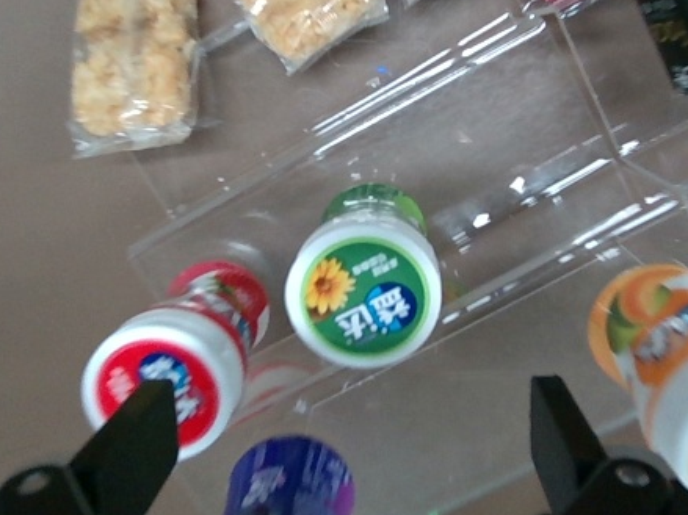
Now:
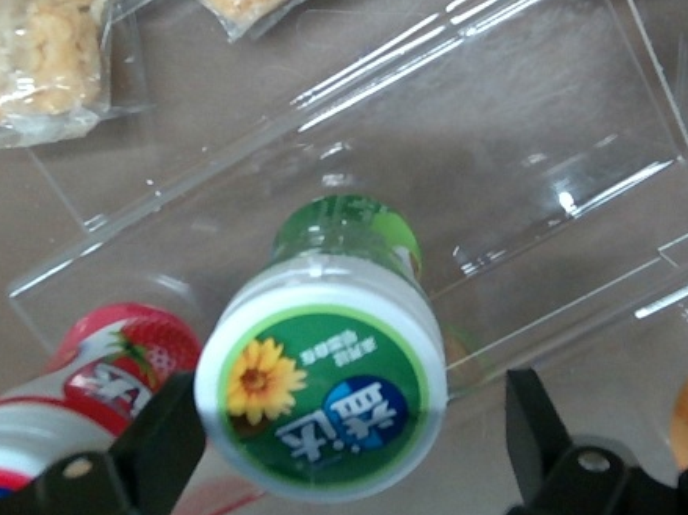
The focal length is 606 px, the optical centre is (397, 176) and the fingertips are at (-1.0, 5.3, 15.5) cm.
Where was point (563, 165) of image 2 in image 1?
[528, 164]
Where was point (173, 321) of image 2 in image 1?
[248, 274]
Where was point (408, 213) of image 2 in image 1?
[417, 197]
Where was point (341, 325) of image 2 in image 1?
[377, 250]
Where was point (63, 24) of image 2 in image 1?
[168, 61]
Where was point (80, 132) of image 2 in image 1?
[178, 139]
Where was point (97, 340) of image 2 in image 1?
[200, 281]
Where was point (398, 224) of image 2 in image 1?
[411, 203]
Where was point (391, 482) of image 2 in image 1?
[405, 354]
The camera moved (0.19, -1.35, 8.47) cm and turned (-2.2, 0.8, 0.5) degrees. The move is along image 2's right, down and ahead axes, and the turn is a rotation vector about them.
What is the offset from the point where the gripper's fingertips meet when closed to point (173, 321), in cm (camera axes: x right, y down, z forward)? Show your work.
Match in image 1: (248, 274)
Lens distortion: small
With the camera's turn undone = (248, 274) rotated by (2.2, -0.8, -0.5) degrees = (241, 252)
Disparity in y = 252 - 321 = -69 px
Pixels from centre = 252 - 176 = 76 px
Depth = (focal length × move down - pixels from centre × move ahead) / disparity = (606 × (-1.35) - 76 × 8.47) / (-69) = (-818.1 - 643.72) / (-69) = -1461.82 / (-69) = 21.2 cm
Right of the camera = (x - centre x) × depth / focal length = (173 - 397) × 21.2 / 606 = -7.8 cm
Down from the camera = (y - centre y) × depth / focal length = (321 - 176) × 21.2 / 606 = 5.1 cm
Offset = (right, down, depth) - fingertips = (-7.8, 5.1, 21.2) - (-1.0, 5.3, 15.5) = (-6.8, -0.2, 5.7) cm
Between the fingers? no
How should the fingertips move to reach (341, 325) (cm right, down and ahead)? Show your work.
Match in image 1: (377, 250)
Lens distortion: small
With the camera's turn undone = (377, 250) rotated by (2.2, -0.8, -0.5) degrees = (369, 227)
Disparity in y = 227 - 325 = -98 px
Pixels from centre = 227 - 176 = 51 px
Depth = (focal length × move down - pixels from centre × move ahead) / disparity = (606 × (-1.35) - 51 × 8.47) / (-98) = (-818.1 - 431.97) / (-98) = -1250.07 / (-98) = 12.8 cm
Right of the camera = (x - centre x) × depth / focal length = (341 - 397) × 12.8 / 606 = -1.2 cm
Down from the camera = (y - centre y) × depth / focal length = (325 - 176) × 12.8 / 606 = 3.1 cm
Offset = (right, down, depth) - fingertips = (-1.2, 3.1, 12.8) - (-1.0, 5.3, 15.5) = (-0.2, -2.2, -2.7) cm
Between the fingers? no
